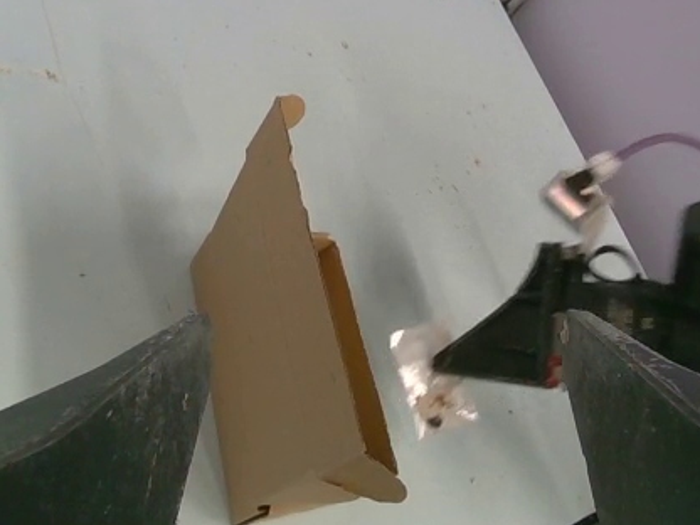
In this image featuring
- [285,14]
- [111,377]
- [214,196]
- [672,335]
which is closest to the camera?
[111,377]

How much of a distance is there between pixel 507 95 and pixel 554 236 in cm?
21.8

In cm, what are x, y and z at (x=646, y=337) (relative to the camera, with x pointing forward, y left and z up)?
(41.6, -19.2, -4.9)

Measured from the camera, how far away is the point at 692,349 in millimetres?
404

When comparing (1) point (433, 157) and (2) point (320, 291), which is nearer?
(2) point (320, 291)

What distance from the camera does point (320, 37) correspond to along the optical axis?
2.267ft

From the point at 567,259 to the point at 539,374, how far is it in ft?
0.26

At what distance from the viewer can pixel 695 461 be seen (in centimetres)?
8.3

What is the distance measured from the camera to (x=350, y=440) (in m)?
0.28

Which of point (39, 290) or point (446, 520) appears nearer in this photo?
point (39, 290)

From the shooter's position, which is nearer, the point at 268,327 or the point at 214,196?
the point at 268,327

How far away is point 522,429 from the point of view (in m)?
0.58

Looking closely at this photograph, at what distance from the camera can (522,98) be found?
87.3 centimetres

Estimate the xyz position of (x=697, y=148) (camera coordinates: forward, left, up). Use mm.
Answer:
(826, -456, 149)

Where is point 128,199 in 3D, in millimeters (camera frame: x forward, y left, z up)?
(480, 158, 46)

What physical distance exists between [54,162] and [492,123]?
20.33 inches

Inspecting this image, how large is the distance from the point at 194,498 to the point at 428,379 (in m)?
0.18

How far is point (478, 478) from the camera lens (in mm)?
534

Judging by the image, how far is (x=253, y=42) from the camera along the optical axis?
630 millimetres

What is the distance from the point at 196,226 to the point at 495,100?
19.04 inches

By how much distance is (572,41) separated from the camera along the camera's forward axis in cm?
95.8

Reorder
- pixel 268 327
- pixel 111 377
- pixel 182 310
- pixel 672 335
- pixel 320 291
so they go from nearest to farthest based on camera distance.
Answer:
pixel 111 377 → pixel 320 291 → pixel 268 327 → pixel 672 335 → pixel 182 310

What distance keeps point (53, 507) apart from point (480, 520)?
1.587 ft
